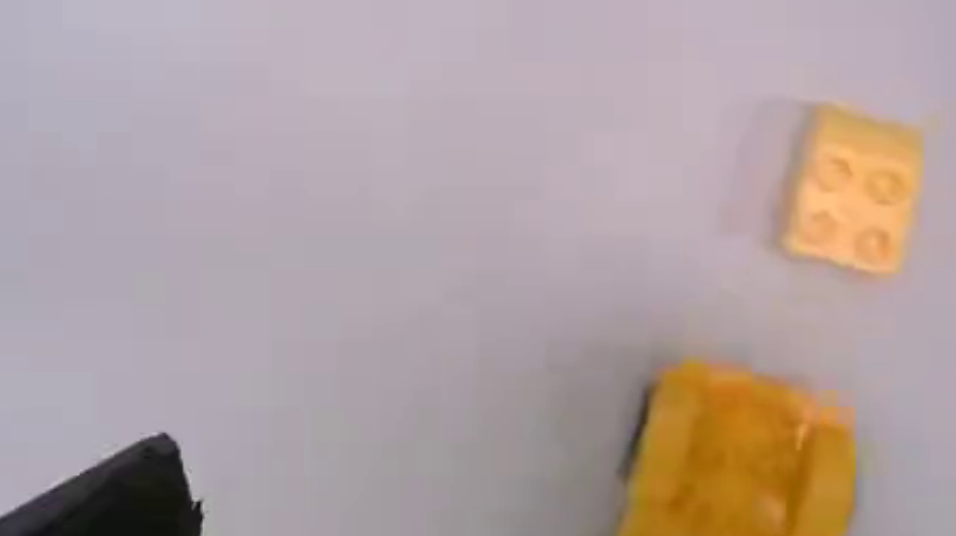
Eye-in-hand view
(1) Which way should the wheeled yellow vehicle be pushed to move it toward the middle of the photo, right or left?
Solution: left
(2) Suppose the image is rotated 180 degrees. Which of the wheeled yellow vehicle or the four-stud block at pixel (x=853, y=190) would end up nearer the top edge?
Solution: the wheeled yellow vehicle
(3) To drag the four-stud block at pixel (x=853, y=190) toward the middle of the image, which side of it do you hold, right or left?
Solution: left
